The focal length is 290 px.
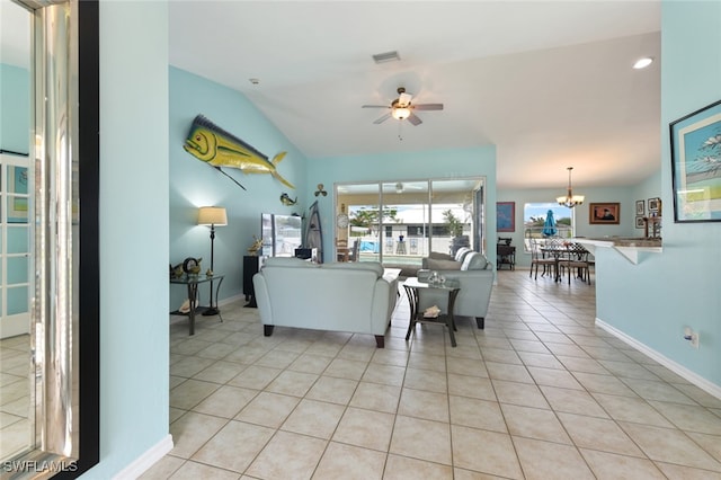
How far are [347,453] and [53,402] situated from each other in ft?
4.18

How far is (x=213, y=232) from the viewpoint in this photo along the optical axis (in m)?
4.18

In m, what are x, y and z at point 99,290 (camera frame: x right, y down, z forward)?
(-1.07, 0.21, 1.20)

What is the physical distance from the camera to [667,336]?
8.09 feet

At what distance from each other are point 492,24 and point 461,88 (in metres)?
1.70

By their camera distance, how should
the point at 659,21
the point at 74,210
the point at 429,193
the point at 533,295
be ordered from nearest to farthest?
the point at 74,210, the point at 659,21, the point at 533,295, the point at 429,193

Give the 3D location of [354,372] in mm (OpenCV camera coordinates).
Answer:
(-51, 1090, 2402)

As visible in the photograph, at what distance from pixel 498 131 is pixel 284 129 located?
4.32 meters

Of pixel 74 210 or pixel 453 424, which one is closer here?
pixel 74 210

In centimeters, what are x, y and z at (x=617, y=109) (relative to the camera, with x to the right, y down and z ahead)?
(420, -213, 477)

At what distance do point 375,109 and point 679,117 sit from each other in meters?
4.02

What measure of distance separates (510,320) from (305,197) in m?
5.35

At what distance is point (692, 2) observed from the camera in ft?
7.21

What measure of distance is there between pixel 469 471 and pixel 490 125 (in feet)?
18.5

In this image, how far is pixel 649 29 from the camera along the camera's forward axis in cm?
323

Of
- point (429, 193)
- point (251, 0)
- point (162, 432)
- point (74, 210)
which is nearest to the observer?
point (74, 210)

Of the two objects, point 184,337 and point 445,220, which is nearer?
point 184,337

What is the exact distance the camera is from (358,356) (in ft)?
8.89

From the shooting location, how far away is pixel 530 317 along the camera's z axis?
13.0ft

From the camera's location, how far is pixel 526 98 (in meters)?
4.67

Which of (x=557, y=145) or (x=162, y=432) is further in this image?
(x=557, y=145)

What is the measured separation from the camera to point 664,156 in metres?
2.51

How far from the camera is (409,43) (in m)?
3.30
